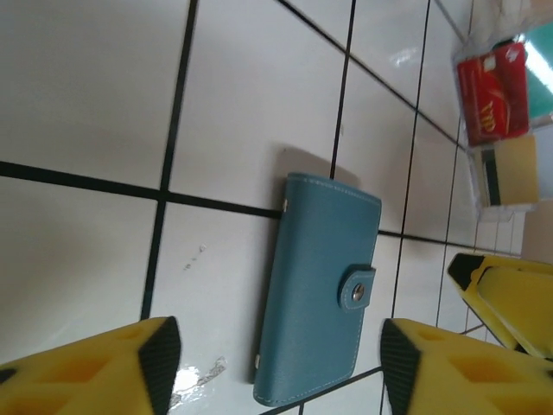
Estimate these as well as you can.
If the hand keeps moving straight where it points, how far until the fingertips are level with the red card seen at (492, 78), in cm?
26.9 centimetres

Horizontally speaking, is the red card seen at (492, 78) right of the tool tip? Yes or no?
Yes

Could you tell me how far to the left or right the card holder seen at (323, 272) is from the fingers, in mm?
Right 22 millimetres

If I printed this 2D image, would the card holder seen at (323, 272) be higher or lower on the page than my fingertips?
Higher

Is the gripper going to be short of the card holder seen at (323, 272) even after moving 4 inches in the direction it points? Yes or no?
No

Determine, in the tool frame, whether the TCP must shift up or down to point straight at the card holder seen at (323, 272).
Down

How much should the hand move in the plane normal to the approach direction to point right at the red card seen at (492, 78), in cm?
Right 20.0 centimetres, then up 4.2 centimetres

